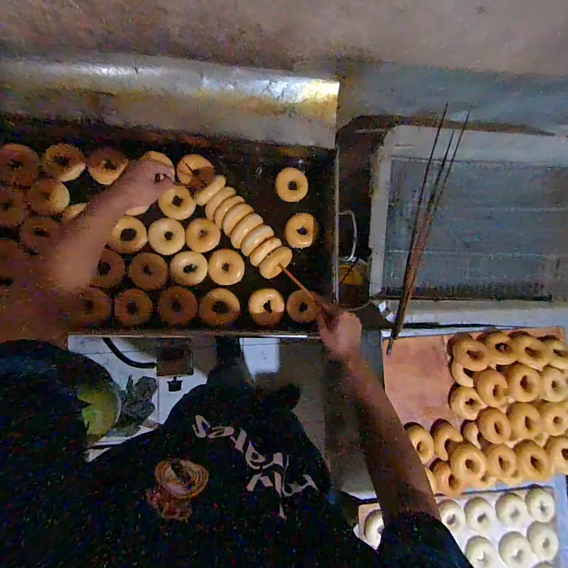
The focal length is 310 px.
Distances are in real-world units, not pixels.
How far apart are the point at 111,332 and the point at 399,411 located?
2.556 feet

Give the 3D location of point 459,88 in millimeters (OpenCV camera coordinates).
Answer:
(417, -463, 742)

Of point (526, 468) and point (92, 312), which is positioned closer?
point (92, 312)

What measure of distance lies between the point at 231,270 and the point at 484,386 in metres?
0.77

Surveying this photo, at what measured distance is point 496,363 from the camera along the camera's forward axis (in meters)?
0.89

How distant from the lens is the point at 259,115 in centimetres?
76.5

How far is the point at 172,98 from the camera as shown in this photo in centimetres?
72.3

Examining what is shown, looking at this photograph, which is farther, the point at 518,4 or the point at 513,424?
the point at 513,424

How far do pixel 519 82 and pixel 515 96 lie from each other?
0.03m

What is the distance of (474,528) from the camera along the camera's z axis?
0.85m

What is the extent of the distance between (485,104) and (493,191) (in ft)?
0.76

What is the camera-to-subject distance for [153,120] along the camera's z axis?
0.74 m

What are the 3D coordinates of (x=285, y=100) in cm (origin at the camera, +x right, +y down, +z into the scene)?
(0.5, -43.7, 74.6)

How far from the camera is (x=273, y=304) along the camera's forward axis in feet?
2.67

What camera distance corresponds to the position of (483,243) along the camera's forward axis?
0.90 metres

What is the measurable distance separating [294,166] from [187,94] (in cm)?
30.0

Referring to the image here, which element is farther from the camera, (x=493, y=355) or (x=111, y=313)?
(x=493, y=355)

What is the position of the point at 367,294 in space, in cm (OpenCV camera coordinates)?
(21.4, 2.7, 79.7)

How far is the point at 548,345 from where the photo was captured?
0.91m

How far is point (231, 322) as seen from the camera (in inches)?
31.92

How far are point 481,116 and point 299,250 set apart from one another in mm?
545
